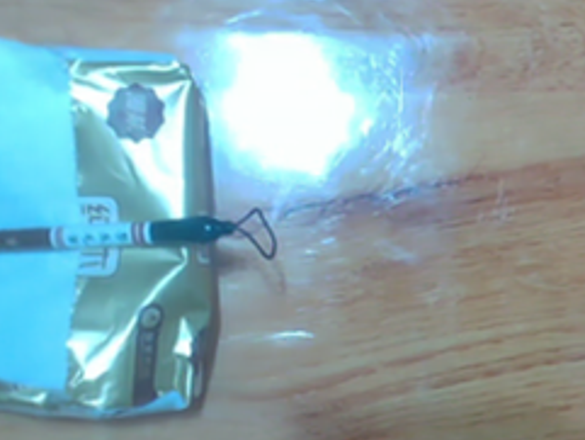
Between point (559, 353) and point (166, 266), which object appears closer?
point (166, 266)

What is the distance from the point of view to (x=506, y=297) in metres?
0.422

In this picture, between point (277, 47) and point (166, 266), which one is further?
point (277, 47)

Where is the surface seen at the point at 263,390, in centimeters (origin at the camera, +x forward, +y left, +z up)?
(42.3, 1.1, -6.6)

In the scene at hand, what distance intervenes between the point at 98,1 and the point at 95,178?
0.289ft

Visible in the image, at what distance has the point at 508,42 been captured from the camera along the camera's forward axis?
1.398ft

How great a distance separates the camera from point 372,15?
428 mm

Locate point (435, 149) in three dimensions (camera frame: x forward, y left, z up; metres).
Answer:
(0.425, -0.055, 0.027)

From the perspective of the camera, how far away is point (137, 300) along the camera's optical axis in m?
0.370

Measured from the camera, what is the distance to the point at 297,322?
424mm

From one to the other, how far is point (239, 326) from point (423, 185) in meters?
0.090

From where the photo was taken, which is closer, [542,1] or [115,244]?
[115,244]

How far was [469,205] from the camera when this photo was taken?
424mm

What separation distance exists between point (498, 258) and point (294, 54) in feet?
0.365

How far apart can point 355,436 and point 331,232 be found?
0.262 feet

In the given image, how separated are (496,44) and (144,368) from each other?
18.3 cm

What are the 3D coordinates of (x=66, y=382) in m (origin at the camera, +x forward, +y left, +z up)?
(0.363, 0.074, -0.054)

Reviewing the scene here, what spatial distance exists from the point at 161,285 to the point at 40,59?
0.279 feet

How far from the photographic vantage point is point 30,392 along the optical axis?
36.7cm

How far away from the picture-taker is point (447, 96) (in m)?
0.426

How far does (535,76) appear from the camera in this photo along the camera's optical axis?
0.425 meters
